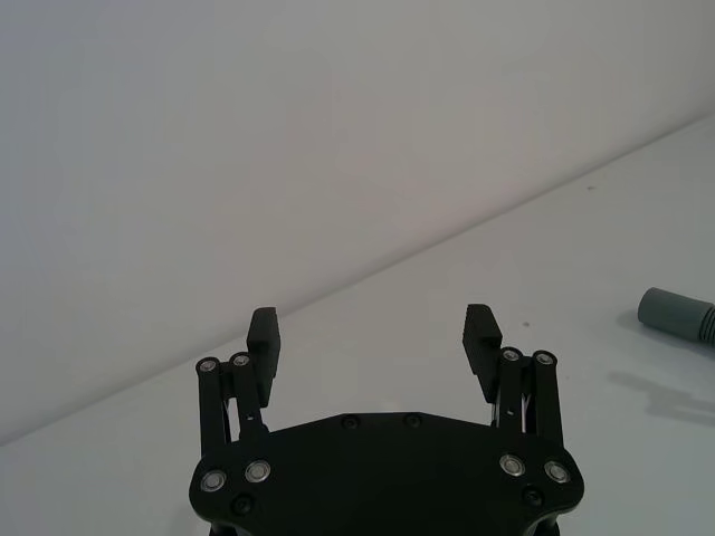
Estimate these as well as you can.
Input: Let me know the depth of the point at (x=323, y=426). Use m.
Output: 0.11
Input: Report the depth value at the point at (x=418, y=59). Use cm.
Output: 41
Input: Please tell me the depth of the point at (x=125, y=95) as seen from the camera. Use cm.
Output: 31
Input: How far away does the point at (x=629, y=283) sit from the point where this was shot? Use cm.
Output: 39
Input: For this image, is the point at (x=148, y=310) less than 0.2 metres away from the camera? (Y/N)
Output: N
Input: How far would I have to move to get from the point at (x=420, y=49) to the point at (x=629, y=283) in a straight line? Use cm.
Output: 28
